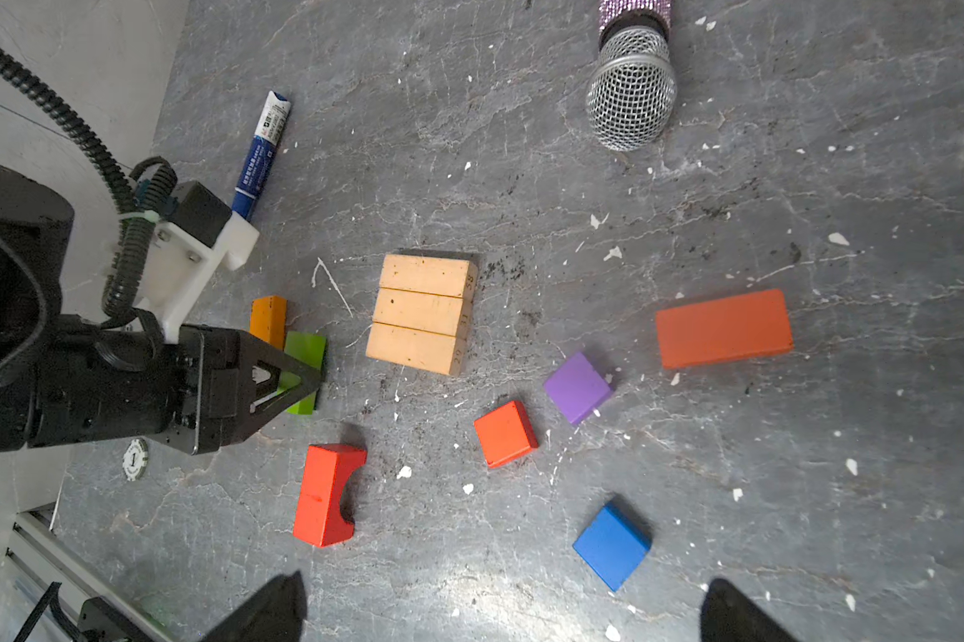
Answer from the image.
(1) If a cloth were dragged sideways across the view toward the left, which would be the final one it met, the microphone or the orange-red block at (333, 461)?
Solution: The orange-red block
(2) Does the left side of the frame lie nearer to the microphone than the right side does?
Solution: No
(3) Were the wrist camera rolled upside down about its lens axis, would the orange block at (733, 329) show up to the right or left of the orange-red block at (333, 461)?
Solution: Left
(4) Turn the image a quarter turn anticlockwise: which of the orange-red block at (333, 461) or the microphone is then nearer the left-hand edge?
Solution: The microphone
